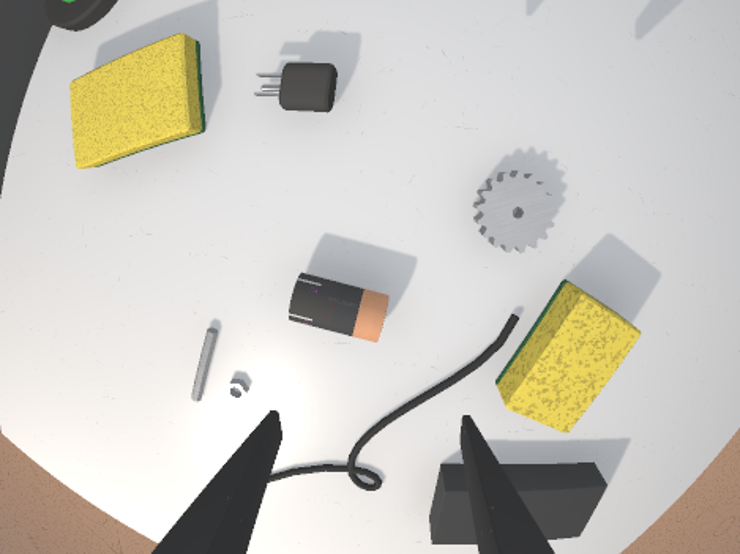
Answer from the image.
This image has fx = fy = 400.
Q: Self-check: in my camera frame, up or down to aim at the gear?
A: up
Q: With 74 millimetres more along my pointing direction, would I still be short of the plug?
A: yes
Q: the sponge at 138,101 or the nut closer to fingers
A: the nut
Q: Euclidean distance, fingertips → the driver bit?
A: 216 millimetres
